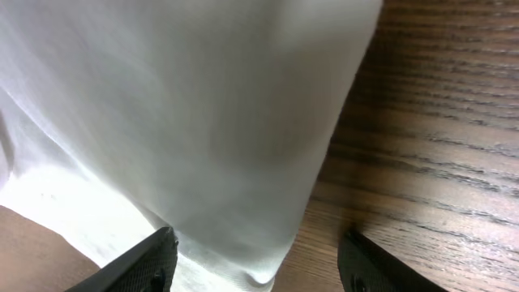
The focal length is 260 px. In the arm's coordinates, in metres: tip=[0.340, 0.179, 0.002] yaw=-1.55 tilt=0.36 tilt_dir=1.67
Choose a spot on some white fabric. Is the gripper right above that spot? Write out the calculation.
White fabric: at (172, 96)
Spot straight below the gripper: (266, 222)
Error right in the picture: about -0.034 m
Error up in the picture: about 0.048 m
Picture right, in the arm's axes = (cos(yaw), sin(yaw)) = (cos(-1.55), sin(-1.55)) = (0.021, -1.000)
Picture up, in the arm's axes = (-sin(yaw), cos(yaw)) = (1.000, 0.021)
Move = error right * picture right + error up * picture up = -0.034 * (0.021, -1.000) + 0.048 * (1.000, 0.021) = (0.047, 0.035) m
Target = tip + move = (0.340, 0.179) + (0.047, 0.035) = (0.387, 0.214) m
Distance to move = sqrt(0.047^2 + 0.035^2) = 0.059 m
Lined up (within 0.02 m)? 0.059 >= 0.02, so no
